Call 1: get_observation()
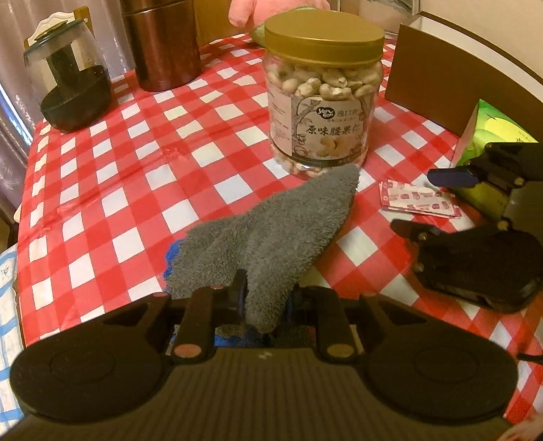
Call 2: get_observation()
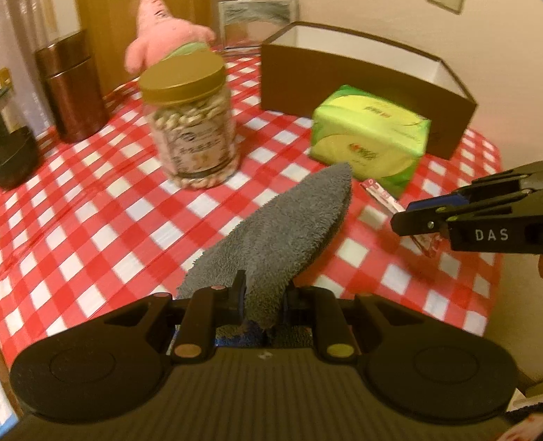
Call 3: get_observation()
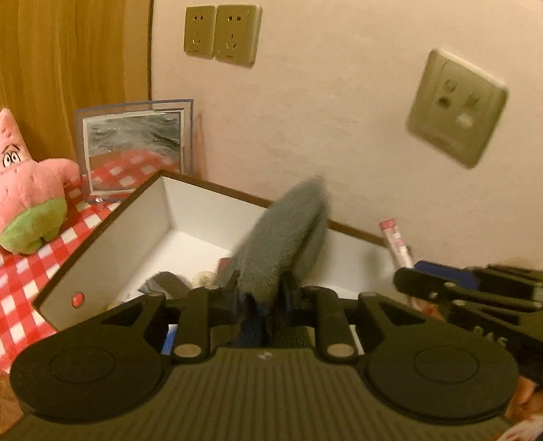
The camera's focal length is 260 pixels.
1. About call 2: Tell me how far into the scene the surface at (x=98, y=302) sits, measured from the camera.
20.5 cm.
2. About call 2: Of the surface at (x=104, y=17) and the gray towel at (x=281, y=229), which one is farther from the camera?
The surface at (x=104, y=17).
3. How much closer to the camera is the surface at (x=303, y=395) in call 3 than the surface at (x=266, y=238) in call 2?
9.5 cm.
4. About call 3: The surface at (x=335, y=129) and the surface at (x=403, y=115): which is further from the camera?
The surface at (x=335, y=129).
